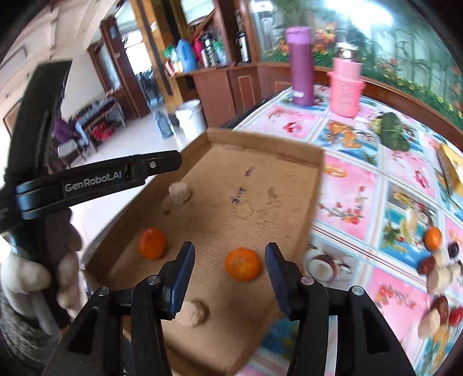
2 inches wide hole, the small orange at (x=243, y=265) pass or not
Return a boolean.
true

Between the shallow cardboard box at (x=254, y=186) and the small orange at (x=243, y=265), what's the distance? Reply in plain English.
4.7 inches

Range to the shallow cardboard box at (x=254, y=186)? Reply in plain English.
About 9.3 inches from the camera.

